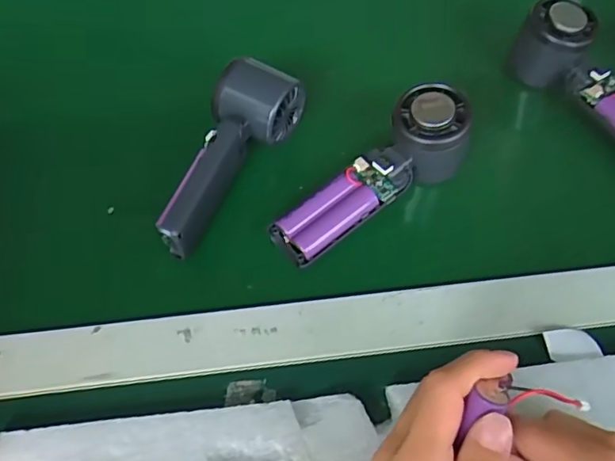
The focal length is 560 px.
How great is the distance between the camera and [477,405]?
246 millimetres

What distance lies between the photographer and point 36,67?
2.199 feet

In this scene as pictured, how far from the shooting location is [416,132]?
1.279 feet

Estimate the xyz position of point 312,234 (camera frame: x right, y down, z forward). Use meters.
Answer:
(0.003, 0.003, 0.382)

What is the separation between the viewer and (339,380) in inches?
13.41

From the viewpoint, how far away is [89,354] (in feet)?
1.156

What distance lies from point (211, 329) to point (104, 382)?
0.236 ft

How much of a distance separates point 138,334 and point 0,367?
0.086 m

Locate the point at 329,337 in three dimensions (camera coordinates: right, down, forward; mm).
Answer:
(14, 68, 355)

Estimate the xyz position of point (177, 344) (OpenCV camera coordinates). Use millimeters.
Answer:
(-83, 72, 356)

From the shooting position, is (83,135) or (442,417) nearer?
(442,417)

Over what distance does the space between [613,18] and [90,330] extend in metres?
0.637

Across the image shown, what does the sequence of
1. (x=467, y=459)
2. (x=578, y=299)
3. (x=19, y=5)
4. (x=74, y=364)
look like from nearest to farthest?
(x=467, y=459) < (x=74, y=364) < (x=578, y=299) < (x=19, y=5)

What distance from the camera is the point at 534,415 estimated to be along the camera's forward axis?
12.13 inches

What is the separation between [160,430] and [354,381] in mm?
116

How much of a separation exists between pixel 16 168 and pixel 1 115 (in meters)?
0.064

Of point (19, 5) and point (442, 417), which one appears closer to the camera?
point (442, 417)

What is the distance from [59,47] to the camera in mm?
668

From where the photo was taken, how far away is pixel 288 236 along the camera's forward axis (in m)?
0.381

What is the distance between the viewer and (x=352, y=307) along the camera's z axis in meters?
0.362

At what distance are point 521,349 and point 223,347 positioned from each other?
0.187 m

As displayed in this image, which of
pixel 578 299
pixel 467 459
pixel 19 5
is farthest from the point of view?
pixel 19 5

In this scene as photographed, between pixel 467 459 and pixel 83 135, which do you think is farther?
pixel 83 135
